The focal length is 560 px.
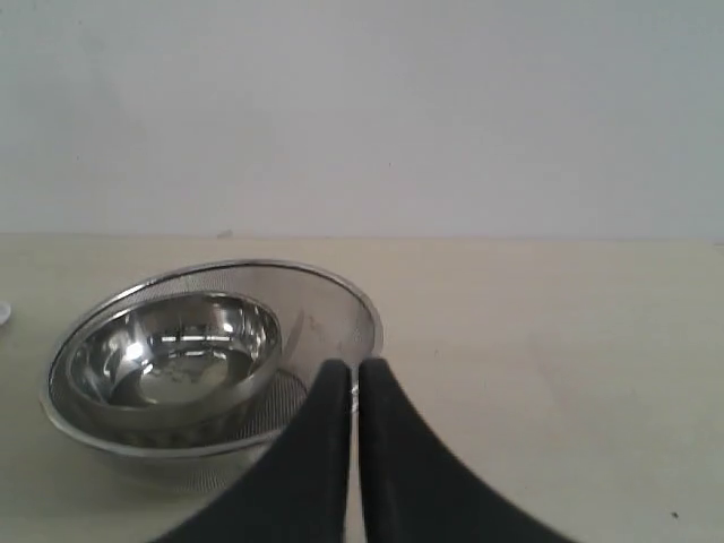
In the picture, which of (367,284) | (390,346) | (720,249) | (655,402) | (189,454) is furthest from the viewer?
(720,249)

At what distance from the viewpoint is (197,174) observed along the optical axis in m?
0.696

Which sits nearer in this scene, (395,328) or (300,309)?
(300,309)

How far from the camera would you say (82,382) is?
1.178ft

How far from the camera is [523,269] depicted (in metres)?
0.639

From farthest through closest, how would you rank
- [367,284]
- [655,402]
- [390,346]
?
1. [367,284]
2. [390,346]
3. [655,402]

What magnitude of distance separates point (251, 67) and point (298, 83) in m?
0.055

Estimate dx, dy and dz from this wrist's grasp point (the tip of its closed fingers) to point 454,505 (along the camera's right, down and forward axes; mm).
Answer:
(12, -1, -54)

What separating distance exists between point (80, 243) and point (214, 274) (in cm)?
33.7

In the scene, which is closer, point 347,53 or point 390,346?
point 390,346

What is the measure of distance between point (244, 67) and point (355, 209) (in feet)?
0.688

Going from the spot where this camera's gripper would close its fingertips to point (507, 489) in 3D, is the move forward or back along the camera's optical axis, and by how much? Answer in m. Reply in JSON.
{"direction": "forward", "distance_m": 0.232}

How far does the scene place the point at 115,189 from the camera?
0.716 metres

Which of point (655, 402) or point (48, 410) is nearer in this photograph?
point (48, 410)

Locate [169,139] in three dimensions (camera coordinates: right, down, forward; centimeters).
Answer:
(-23.3, -13.0, 68.1)

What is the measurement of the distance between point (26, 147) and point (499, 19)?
0.584 m

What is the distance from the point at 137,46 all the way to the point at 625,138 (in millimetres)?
559

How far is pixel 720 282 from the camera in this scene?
60.3cm

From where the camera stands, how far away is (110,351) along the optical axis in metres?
0.401

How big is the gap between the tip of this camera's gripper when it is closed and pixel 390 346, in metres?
0.385

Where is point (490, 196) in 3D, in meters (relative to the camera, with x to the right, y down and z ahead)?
(0.157, -0.061, 0.674)

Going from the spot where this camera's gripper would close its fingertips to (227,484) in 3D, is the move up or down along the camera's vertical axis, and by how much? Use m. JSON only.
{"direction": "down", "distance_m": 0.102}

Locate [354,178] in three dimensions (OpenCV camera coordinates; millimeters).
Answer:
(-7, -84, 678)

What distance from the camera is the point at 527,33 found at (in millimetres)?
589

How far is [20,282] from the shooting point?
2.042ft

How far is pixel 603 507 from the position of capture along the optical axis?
13.36 inches

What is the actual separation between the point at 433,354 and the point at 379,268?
7.00 inches
